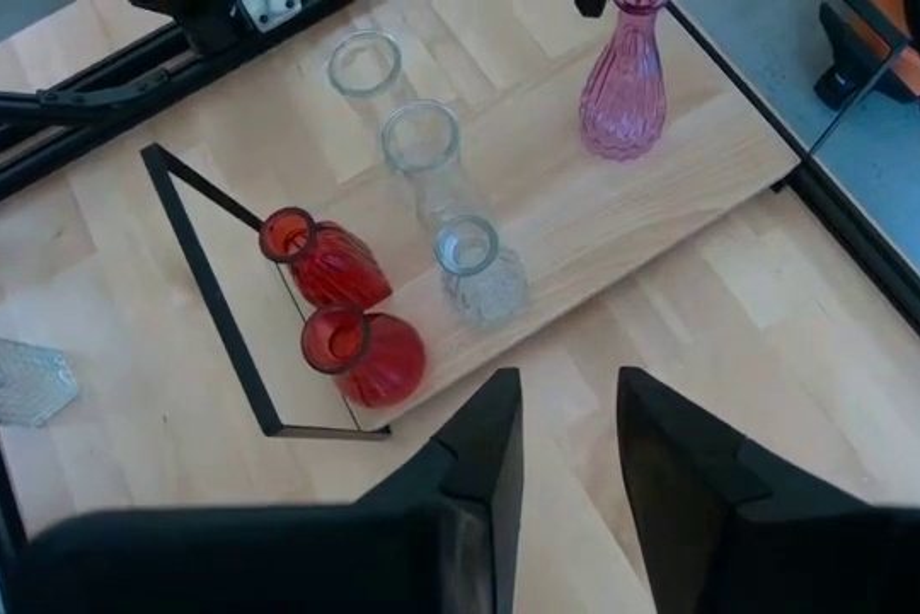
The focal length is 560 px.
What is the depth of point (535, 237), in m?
0.44
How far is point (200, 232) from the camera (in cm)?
52.1
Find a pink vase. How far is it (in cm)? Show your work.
Pixel: (624, 108)
Edges: (588, 80), (661, 80)
Size in pixels = 661 - 588 = 73 px
Real size: about 5.3 cm
Depth = focal length * real size / size in pixels = 560 * 5.3 / 73 = 40.7 cm
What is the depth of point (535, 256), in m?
0.44
